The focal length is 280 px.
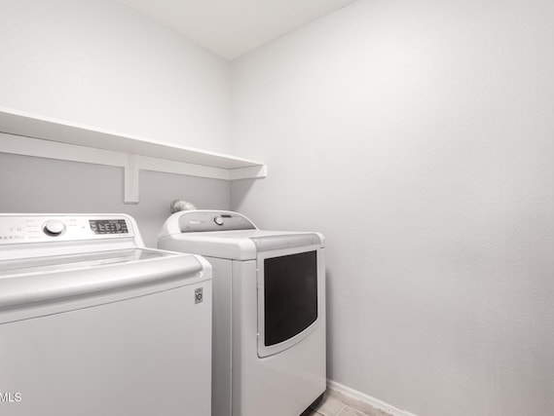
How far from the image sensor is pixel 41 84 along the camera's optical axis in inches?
52.9

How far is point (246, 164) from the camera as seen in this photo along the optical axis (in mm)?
2087

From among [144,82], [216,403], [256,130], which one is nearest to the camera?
[216,403]

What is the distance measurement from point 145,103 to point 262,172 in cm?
90

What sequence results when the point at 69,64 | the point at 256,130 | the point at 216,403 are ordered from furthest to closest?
the point at 256,130
the point at 69,64
the point at 216,403

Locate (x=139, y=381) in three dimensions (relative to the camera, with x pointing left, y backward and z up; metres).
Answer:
(0.39, -0.79, -0.50)

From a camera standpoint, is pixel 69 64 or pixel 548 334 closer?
pixel 548 334

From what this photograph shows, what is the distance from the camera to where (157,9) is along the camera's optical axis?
1718 millimetres

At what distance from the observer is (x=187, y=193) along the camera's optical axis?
2.01 meters

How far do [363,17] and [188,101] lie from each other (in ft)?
4.11

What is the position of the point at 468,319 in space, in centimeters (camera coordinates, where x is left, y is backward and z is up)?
(-90, -137, -52)

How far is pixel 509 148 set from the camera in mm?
1289

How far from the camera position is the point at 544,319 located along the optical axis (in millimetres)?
1219

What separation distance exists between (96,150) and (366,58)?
163cm

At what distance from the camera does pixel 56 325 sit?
2.13ft

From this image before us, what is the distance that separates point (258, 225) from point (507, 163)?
1.49m

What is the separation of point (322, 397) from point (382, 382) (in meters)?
0.36

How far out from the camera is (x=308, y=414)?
1.54 metres

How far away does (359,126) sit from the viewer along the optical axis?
5.55 feet

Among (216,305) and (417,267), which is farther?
(417,267)

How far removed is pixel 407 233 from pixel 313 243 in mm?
502

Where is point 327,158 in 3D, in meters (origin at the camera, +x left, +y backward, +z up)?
(-0.32, -1.81, 0.32)

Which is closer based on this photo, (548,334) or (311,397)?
(548,334)
